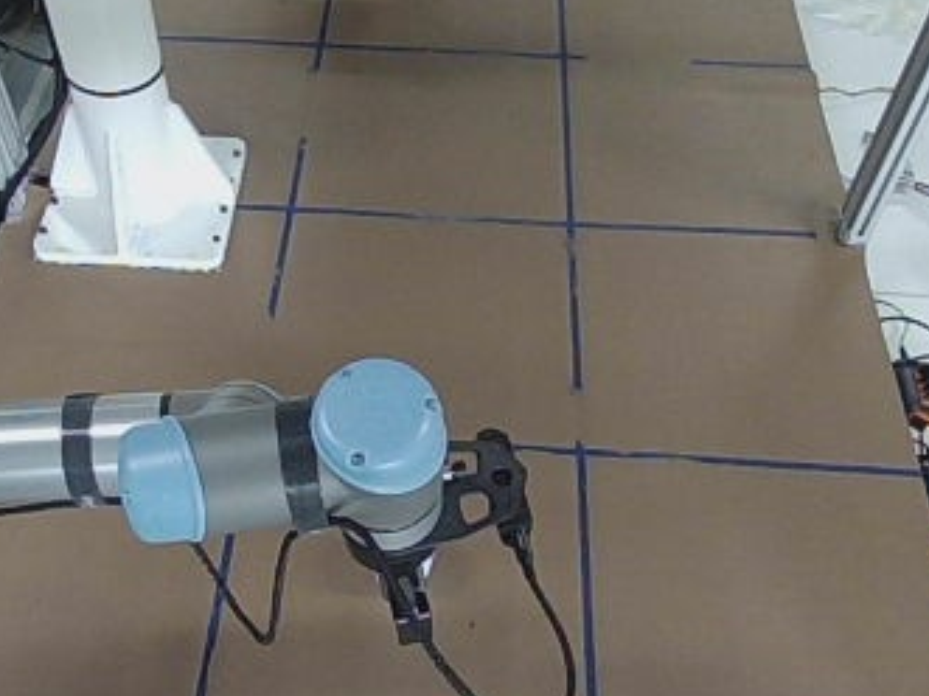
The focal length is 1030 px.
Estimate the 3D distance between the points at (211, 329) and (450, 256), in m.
0.347
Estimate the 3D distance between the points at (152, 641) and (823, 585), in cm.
73.4
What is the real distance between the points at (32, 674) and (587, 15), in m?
1.420
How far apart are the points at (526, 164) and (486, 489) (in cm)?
95.5
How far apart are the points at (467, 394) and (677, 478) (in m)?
0.274
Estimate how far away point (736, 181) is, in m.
1.517
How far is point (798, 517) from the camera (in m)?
1.187
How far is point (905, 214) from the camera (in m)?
1.632
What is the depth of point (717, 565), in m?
1.152
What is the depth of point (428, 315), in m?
1.363
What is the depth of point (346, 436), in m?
0.581
